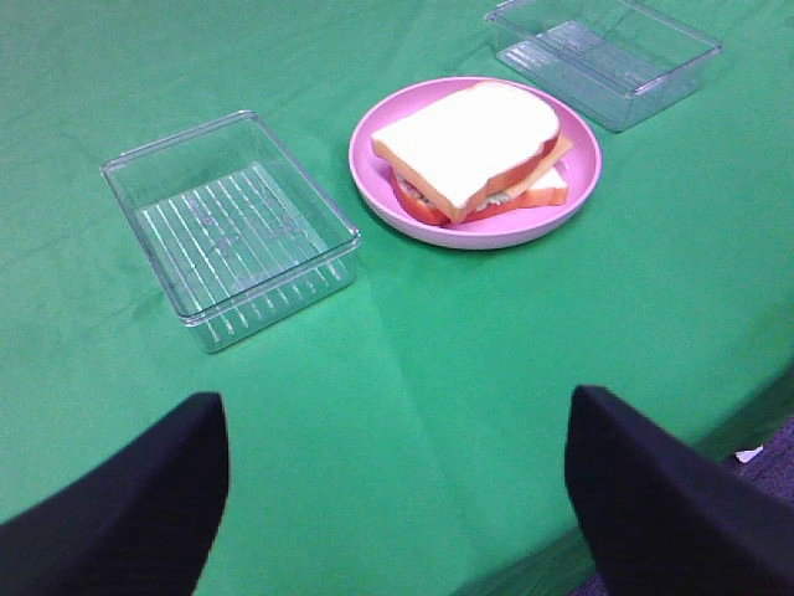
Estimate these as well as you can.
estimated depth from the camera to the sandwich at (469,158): 482mm.
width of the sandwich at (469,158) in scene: 142mm.
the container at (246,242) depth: 495mm.
